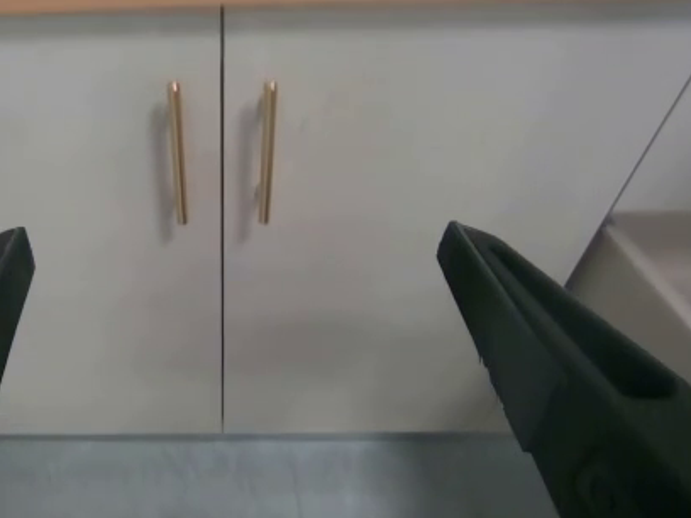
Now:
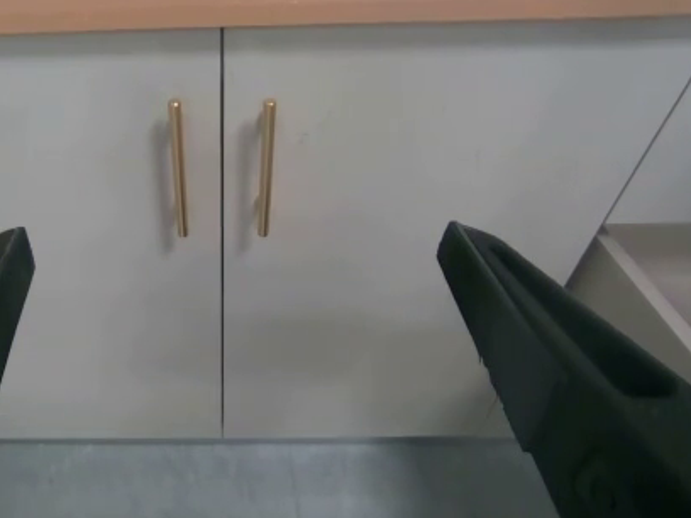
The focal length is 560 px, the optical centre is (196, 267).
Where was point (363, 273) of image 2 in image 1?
[365, 264]
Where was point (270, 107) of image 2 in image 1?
[271, 91]
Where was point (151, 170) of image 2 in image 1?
[150, 157]
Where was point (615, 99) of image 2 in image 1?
[622, 83]
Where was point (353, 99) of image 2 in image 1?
[355, 83]
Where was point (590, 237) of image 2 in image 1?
[593, 231]
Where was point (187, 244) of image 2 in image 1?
[185, 233]
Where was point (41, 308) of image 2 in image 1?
[39, 301]
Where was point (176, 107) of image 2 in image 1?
[176, 91]
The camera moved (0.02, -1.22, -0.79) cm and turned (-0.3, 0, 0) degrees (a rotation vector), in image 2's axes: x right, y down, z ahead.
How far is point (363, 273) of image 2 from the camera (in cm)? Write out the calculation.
Same point in image 1: (365, 264)
Lens distortion: small
Corrected for the turn = (365, 264) rotated by (0.3, 0, 0) degrees = (365, 261)
Parallax in y = 261 - 273 = -12 px
Pixels from centre = 261 - 267 = -6 px
Depth = (focal length * move down - pixels from centre * move ahead) / parallax = (560 * (-1.22) - (-6) * (-0.79)) / (-12) = (-683.2 - 4.74) / (-12) = -687.94 / (-12) = 57.3 cm
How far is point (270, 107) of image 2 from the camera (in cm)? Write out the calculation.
Same point in image 1: (271, 91)
Lens distortion: small
Corrected for the turn = (271, 91) rotated by (0.3, 0, 0) degrees = (271, 88)
Parallax in y = 88 - 107 = -19 px
Pixels from centre = 88 - 267 = -179 px
Depth = (focal length * move down - pixels from centre * move ahead) / parallax = (560 * (-1.22) - (-179) * (-0.79)) / (-19) = (-683.2 - 141.41) / (-19) = -824.61 / (-19) = 43.4 cm
